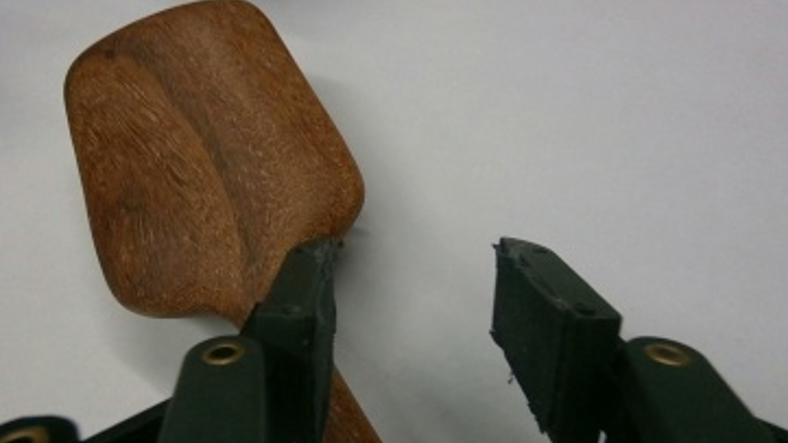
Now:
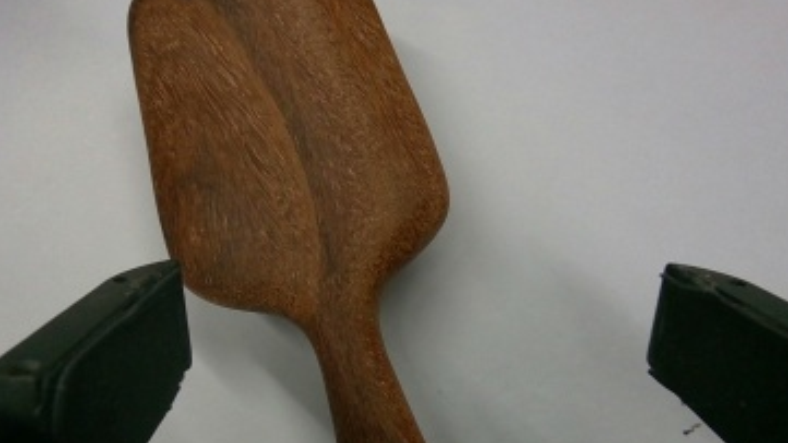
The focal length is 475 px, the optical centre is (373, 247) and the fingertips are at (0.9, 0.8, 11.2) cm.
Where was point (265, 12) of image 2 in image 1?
[180, 57]
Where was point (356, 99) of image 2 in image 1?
[266, 113]
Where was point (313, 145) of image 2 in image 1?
[227, 156]
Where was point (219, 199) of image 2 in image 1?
[145, 217]
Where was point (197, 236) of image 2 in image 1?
[127, 254]
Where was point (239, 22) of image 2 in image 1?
[157, 70]
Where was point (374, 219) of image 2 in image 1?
[288, 209]
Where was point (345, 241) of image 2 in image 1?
[263, 232]
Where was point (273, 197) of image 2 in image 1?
[194, 206]
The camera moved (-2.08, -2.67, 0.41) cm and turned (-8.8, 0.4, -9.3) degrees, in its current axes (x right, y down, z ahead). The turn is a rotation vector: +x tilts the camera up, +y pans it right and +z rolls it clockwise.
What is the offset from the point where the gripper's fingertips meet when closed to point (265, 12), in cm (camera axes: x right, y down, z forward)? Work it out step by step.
In image 1: (180, 57)
Lens distortion: small
Corrected for the turn = (180, 57) rotated by (8.8, -0.4, 9.3) degrees = (202, -67)
Parallax in y = -67 − 12 = -79 px
Pixels from centre = -67 − 247 = -314 px
Depth = (focal length × move down − pixels from centre × move ahead) ÷ parallax = (475 × (-2.67) − (-314) × 0.41) ÷ (-79) = (-1268.25 − (-128.74)) ÷ (-79) = -1139.51 ÷ (-79) = 14.4 cm
Right of the camera = (x − centre x) × depth ÷ focal length = (265 − 373) × 14.4 ÷ 475 = -3.3 cm
Down from the camera = (y − centre y) × depth ÷ focal length = (12 − 247) × 14.4 ÷ 475 = -7.1 cm
From the fingertips = (right, down, depth) − fingertips = (-3.3, -7.1, 14.4) − (0.9, 0.8, 11.2) = (-4.2, -7.9, 3.2) cm
If I closed now, would that point be between the fingertips? no
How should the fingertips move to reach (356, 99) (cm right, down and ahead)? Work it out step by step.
In image 1: (266, 113)
Lens distortion: small
Corrected for the turn = (266, 113) rotated by (8.8, -0.4, 9.3) degrees = (287, 13)
Parallax in y = 13 − 99 = -86 px
Pixels from centre = 13 − 247 = -234 px
Depth = (focal length × move down − pixels from centre × move ahead) ÷ parallax = (475 × (-2.67) − (-234) × 0.41) ÷ (-86) = (-1268.25 − (-95.94)) ÷ (-86) = -1172.31 ÷ (-86) = 13.6 cm
Right of the camera = (x − centre x) × depth ÷ focal length = (356 − 373) × 13.6 ÷ 475 = -0.5 cm
Down from the camera = (y − centre y) × depth ÷ focal length = (99 − 247) × 13.6 ÷ 475 = -4.2 cm
From the fingertips = (right, down, depth) − fingertips = (-0.5, -4.2, 13.6) − (0.9, 0.8, 11.2) = (-1.4, -5.0, 2.4) cm
If I closed now, would that point be between the fingertips? no
